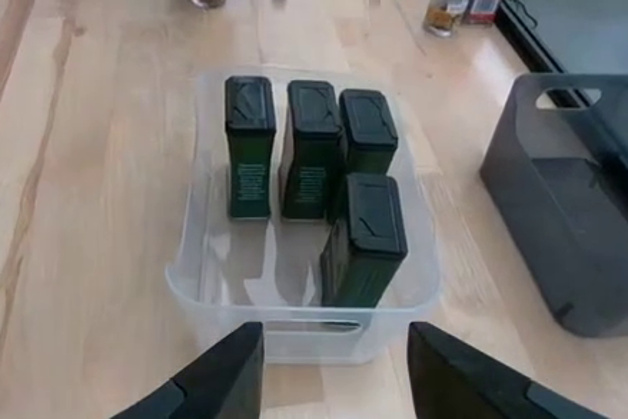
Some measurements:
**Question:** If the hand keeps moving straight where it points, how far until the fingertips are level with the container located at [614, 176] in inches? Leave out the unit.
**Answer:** 12.4

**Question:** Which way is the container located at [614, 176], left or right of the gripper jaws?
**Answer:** right

